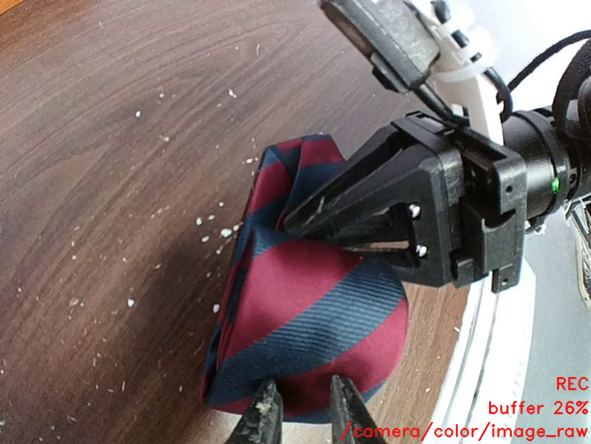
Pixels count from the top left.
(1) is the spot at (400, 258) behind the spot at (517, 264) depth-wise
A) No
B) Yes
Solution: B
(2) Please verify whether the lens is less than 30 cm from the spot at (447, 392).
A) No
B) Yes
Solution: B
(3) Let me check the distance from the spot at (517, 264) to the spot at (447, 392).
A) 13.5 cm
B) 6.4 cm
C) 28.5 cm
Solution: A
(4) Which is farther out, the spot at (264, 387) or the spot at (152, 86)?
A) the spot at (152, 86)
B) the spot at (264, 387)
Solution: A
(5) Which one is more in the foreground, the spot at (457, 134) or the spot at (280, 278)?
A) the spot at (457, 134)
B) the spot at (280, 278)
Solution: B
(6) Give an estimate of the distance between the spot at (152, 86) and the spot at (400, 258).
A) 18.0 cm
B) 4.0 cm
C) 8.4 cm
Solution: A
